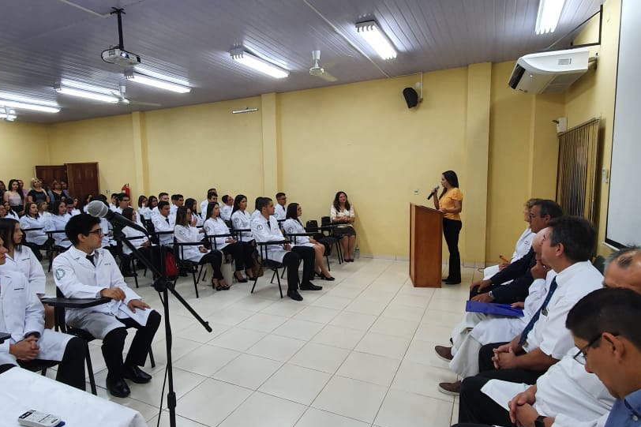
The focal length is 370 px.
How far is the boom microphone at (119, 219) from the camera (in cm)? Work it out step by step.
Edge pixels: (85, 206), (148, 232)
Physical size across the line of sight ≈ 28.2 cm
Apparent size = √((148 - 85)² + (232 - 206)²) = 68 px
Distance = focal length × physical size / apparent size = 370 × 28.2 / 68 = 153.4 cm
